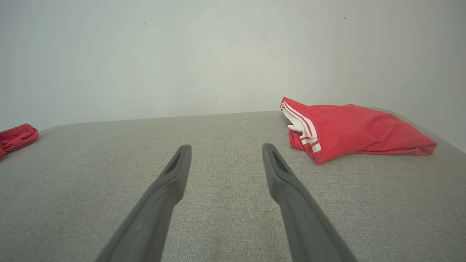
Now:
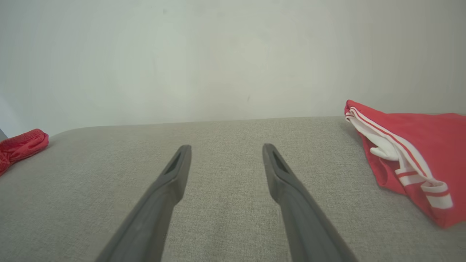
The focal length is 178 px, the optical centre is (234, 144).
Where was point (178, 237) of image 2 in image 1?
hidden
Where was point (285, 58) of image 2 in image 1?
[245, 66]
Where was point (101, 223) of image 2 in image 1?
[106, 181]
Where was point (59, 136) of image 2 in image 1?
[48, 130]
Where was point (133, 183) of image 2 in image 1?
[127, 157]
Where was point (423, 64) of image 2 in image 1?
[346, 72]
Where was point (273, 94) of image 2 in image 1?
[237, 95]
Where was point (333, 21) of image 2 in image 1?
[278, 39]
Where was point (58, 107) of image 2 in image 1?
[35, 107]
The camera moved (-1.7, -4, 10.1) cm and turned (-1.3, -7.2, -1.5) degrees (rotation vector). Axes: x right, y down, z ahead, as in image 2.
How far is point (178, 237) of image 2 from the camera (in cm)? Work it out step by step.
In image 1: hidden, so can't triangulate
Depth ≈ 16.3 cm
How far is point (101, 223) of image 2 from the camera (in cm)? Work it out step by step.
In image 1: (106, 181)
Lens distortion: too large to triangulate
Depth ≈ 18.7 cm
